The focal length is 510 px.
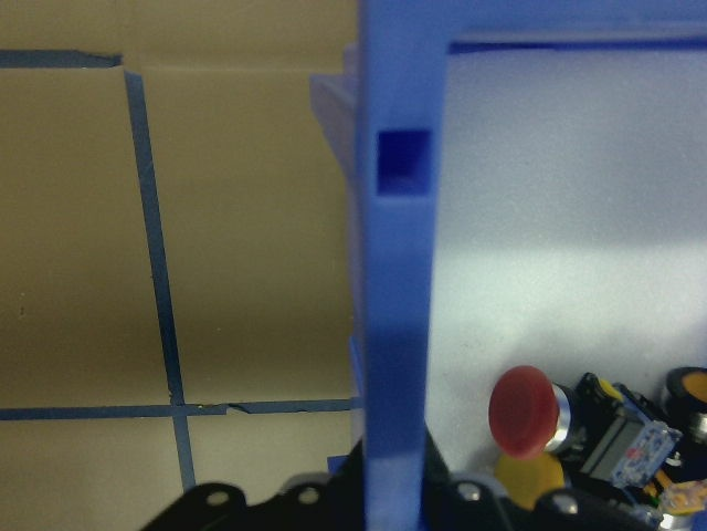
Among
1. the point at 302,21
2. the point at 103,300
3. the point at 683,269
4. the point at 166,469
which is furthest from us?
the point at 166,469

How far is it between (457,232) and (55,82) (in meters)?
0.260

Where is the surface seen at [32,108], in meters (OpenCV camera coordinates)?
(-0.195, -0.093, 0.304)

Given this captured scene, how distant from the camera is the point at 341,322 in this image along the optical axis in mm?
361

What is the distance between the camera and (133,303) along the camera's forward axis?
34.7cm

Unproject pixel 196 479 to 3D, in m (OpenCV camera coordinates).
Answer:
(-0.126, 0.167, 0.396)

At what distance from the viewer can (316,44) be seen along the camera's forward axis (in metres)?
0.303

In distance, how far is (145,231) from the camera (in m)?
0.332

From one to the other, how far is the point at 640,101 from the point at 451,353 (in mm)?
116

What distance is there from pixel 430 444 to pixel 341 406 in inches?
9.89

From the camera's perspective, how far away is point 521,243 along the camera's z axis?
0.639 feet

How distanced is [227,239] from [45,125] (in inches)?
4.96

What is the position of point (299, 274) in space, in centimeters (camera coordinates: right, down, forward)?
(-4.0, 0.7, 34.8)

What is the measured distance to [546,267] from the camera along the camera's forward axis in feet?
0.655

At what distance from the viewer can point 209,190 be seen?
0.326 metres

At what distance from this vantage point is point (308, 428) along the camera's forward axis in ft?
1.271

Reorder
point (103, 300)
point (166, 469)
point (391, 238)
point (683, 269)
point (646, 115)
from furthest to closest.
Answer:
point (166, 469)
point (103, 300)
point (683, 269)
point (646, 115)
point (391, 238)

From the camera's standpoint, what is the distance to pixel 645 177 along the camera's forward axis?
0.625 ft

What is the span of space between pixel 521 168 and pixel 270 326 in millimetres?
227

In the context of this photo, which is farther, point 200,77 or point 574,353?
point 200,77

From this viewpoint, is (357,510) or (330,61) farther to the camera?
(330,61)

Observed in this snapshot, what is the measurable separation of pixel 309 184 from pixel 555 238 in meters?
0.176

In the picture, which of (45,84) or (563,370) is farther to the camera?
(45,84)
